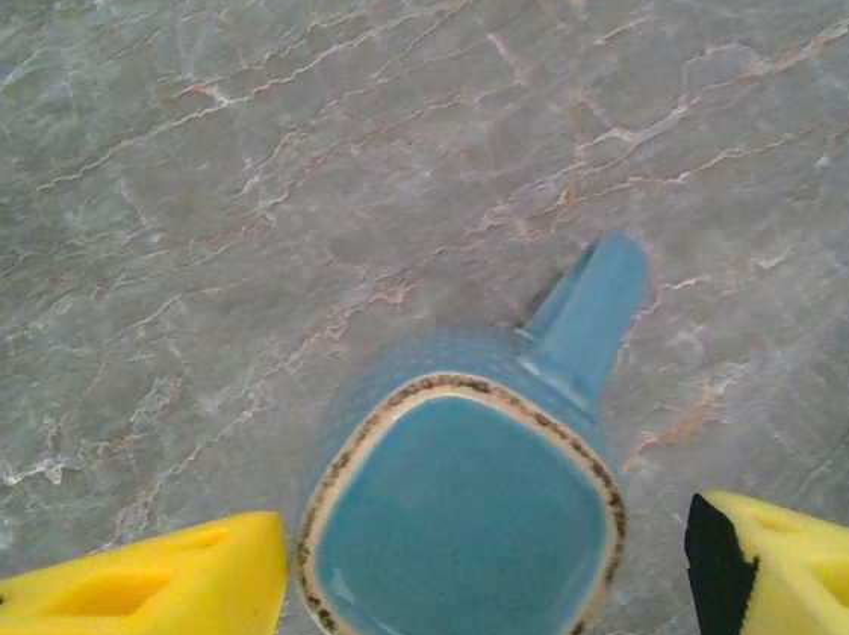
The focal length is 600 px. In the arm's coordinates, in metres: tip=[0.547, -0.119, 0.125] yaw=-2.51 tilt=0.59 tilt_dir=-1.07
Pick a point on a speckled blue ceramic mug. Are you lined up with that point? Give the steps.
Speckled blue ceramic mug: pixel (456, 513)
Going straight down, the gripper lands at: (483, 521)
Error right in the image: about -0.005 m
Error up in the image: about 0.001 m
Image right, in the arm's axes = (cos(yaw), sin(yaw)) = (cos(-2.51), sin(-2.51)) = (-0.807, -0.590)
Image up, in the arm's axes = (-sin(yaw), cos(yaw)) = (0.590, -0.807)
Move = error right * image right + error up * image up = -0.005 * (-0.807, -0.590) + 0.001 * (0.590, -0.807) = (0.005, 0.002) m
Target = tip + move = (0.547, -0.119) + (0.005, 0.002) = (0.552, -0.117) m
Distance to move = sqrt(0.005^2 + 0.002^2) = 0.005 m
Lined up (within 0.02 m)? 0.005 < 0.02, so yes
